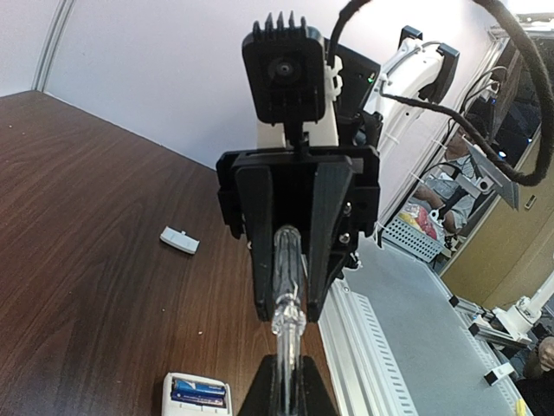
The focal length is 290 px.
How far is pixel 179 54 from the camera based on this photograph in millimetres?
551

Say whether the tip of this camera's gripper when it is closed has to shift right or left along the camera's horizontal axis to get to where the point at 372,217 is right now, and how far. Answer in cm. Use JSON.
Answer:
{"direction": "right", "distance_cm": 5.7}

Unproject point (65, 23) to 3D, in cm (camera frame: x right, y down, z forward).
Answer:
(-53.5, -47.0, 46.3)

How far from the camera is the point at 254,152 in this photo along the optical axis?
184 millimetres

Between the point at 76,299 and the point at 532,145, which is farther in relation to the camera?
the point at 532,145

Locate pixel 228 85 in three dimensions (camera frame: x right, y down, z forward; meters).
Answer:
(-0.123, -0.291, 0.595)

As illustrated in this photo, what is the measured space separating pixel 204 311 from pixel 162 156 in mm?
382

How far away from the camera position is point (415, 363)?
0.38 metres

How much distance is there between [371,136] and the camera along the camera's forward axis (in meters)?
0.28

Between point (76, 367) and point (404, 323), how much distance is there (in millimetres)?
499

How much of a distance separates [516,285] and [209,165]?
2.62 metres

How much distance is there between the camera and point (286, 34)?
0.10 metres

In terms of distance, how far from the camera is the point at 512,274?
6.569 ft

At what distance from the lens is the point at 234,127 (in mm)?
636

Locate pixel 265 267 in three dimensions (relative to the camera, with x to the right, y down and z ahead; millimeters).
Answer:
(-8, 22, 124)

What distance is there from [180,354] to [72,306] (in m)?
0.11

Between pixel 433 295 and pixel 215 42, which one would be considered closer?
pixel 215 42

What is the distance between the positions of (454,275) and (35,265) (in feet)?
10.27

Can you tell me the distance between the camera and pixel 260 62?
116 mm

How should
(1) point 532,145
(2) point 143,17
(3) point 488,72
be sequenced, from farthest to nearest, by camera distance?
(1) point 532,145 > (3) point 488,72 > (2) point 143,17

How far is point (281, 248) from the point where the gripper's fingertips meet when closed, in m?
0.05

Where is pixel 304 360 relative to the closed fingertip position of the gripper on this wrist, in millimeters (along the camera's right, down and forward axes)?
(5, -7, -8)

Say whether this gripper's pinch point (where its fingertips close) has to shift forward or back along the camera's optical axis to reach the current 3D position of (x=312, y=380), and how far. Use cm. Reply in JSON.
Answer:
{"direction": "back", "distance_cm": 1.9}

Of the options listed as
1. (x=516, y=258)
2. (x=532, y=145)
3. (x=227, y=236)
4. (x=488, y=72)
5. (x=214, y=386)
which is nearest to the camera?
(x=214, y=386)

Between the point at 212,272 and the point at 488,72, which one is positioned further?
the point at 488,72

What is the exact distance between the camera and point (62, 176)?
0.33 meters

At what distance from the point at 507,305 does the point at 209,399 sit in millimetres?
2713
